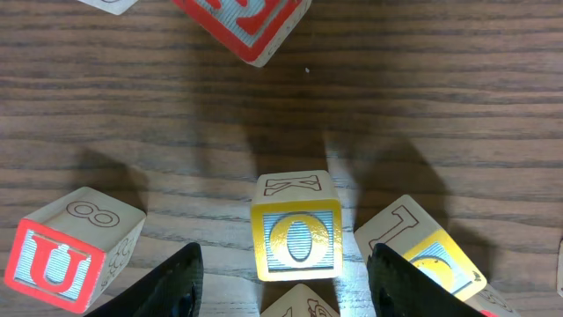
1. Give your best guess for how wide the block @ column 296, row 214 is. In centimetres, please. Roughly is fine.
approximately 3 centimetres
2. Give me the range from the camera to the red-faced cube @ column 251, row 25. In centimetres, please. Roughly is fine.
approximately 8 centimetres
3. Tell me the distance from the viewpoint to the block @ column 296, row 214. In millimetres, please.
approximately 92 millimetres
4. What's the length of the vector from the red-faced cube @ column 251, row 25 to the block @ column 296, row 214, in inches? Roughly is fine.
approximately 2 inches
